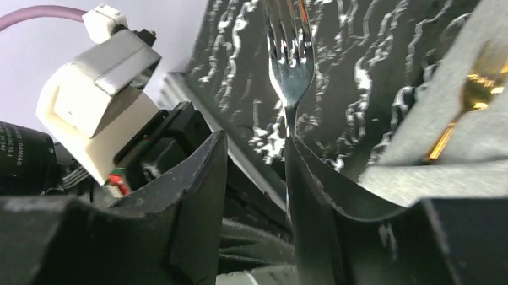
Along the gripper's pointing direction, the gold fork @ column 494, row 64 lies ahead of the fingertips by 9.3 cm.
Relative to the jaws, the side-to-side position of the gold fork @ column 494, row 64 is 17.7 cm right.
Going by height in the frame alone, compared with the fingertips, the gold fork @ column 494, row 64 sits higher.
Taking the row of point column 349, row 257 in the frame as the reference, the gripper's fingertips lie above it.
